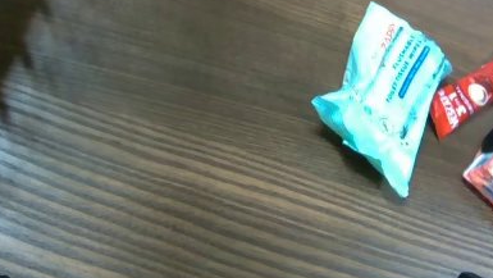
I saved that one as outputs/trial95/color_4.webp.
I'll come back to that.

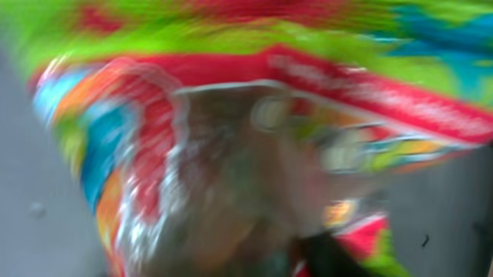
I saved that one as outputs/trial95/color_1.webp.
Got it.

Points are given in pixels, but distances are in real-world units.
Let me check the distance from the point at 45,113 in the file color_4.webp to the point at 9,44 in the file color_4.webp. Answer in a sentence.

The Euclidean distance from the point at 45,113 in the file color_4.webp to the point at 9,44 in the file color_4.webp measures 0.052 m.

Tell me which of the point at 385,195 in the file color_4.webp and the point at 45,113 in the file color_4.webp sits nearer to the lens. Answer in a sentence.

For the point at 385,195 in the file color_4.webp versus the point at 45,113 in the file color_4.webp, closer to the camera is the point at 45,113 in the file color_4.webp.

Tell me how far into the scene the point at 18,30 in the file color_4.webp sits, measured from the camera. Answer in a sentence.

Measured from the camera, the point at 18,30 in the file color_4.webp is 0.252 m away.

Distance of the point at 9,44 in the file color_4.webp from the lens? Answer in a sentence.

The image puts the point at 9,44 in the file color_4.webp at a depth of 0.247 m.

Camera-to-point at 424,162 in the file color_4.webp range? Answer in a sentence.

The camera sees the point at 424,162 in the file color_4.webp at a depth of 0.295 m.

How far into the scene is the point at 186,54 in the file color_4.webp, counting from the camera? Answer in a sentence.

The z-distance from the camera to the point at 186,54 in the file color_4.webp is 0.278 m.

